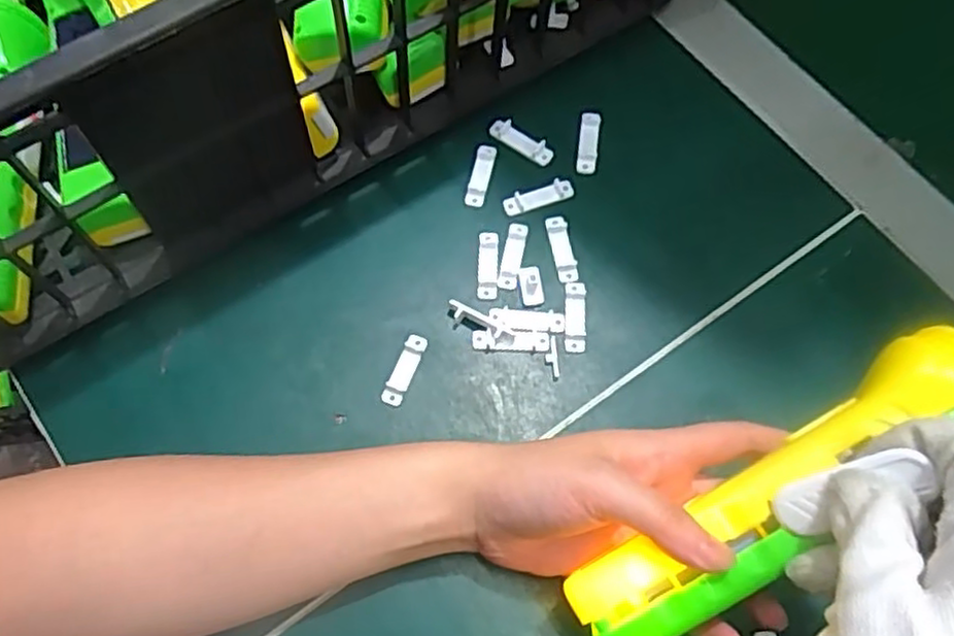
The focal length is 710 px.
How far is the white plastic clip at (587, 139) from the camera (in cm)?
37.8
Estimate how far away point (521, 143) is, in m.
0.38
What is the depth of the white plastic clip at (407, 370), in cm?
34.3
